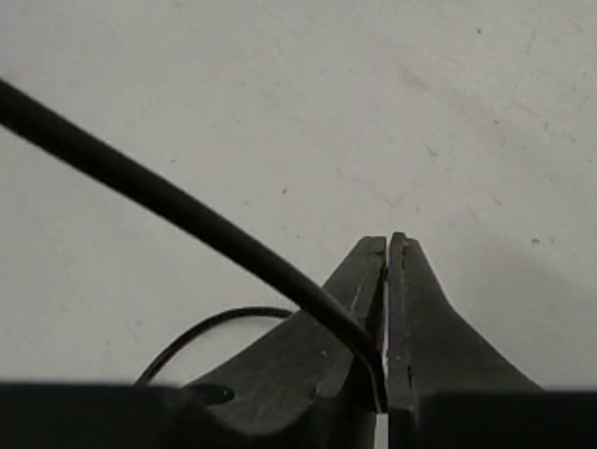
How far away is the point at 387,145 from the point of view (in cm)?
20.9

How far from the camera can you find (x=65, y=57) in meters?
0.300

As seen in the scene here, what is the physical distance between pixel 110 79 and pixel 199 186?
0.225 feet

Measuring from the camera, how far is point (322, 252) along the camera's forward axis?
208 millimetres

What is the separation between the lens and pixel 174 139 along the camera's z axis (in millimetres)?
253

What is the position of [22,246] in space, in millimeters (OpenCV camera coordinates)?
(-91, 7, 273)

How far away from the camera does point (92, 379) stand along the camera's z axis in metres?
0.235

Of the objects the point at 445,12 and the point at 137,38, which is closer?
the point at 445,12

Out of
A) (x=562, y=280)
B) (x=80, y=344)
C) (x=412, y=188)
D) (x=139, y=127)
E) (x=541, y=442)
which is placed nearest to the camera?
(x=541, y=442)

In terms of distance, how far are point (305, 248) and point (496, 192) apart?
0.055 meters

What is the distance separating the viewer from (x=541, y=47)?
0.635 feet

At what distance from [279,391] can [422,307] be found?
0.032m

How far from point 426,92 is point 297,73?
0.046m

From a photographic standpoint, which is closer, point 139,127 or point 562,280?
point 562,280

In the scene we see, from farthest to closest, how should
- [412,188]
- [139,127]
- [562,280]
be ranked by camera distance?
1. [139,127]
2. [412,188]
3. [562,280]

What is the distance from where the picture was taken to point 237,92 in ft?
0.808

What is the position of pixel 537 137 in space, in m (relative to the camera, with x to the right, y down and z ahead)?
(0.060, -0.022, 0.186)

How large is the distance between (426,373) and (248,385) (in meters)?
0.018

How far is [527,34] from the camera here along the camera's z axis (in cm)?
19.7

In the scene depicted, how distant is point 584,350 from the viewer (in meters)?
0.162

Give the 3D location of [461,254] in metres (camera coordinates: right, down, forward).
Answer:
(0.040, 0.007, 0.186)

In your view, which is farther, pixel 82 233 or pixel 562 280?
pixel 82 233

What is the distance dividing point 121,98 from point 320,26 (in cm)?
7.9
